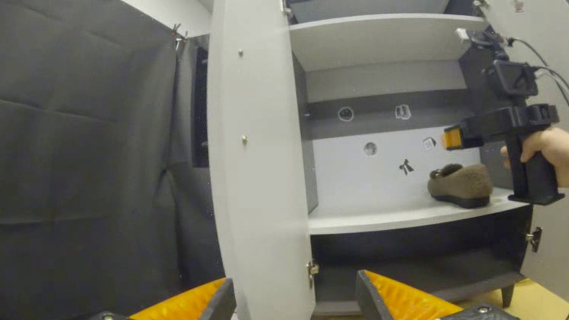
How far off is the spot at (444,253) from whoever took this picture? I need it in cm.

approximately 54 cm

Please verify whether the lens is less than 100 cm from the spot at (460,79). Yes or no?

yes

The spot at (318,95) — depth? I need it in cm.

approximately 72 cm

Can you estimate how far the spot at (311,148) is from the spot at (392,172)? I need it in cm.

approximately 25 cm

